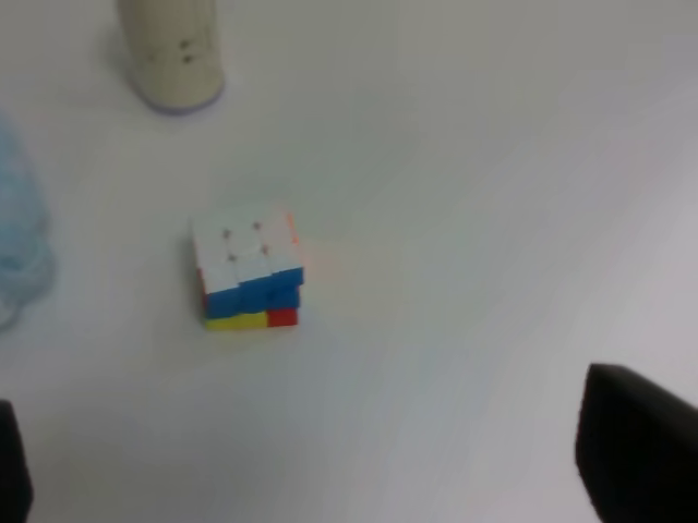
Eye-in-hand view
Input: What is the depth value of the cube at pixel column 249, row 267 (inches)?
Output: 16.0 in
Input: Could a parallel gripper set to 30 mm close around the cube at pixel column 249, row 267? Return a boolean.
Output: false
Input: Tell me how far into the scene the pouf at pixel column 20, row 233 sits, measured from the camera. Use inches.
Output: 17.1 in
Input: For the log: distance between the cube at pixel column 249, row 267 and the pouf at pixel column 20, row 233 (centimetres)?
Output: 15.5 cm
